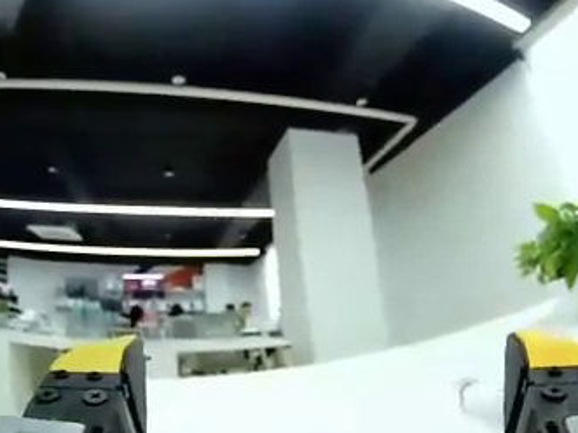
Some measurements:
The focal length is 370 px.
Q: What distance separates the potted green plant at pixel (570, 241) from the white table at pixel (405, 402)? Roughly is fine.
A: Around 0.7 metres
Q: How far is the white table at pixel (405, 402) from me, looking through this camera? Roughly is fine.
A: Around 0.5 metres
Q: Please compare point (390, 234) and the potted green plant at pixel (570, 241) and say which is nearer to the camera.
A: The potted green plant at pixel (570, 241)
